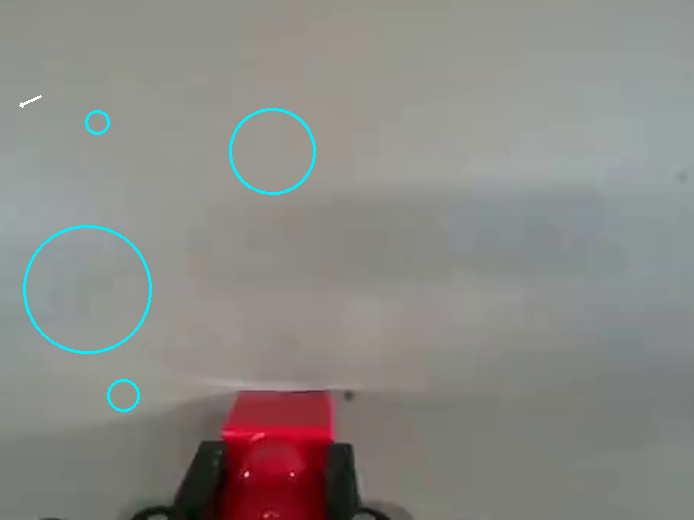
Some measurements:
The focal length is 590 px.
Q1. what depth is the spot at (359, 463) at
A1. roughly 19.8 cm

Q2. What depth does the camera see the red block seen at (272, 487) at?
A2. roughly 13.9 cm

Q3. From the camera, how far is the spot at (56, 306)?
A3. roughly 18.1 cm

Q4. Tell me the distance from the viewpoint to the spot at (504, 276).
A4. roughly 20.3 cm

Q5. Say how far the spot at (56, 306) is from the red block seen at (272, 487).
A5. roughly 9.5 cm

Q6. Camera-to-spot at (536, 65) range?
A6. roughly 20.2 cm

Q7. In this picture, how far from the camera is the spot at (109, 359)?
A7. roughly 18.4 cm

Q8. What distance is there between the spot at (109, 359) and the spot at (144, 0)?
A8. roughly 11.5 cm

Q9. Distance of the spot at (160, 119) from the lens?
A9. roughly 18.4 cm

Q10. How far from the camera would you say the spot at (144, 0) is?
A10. roughly 18.2 cm

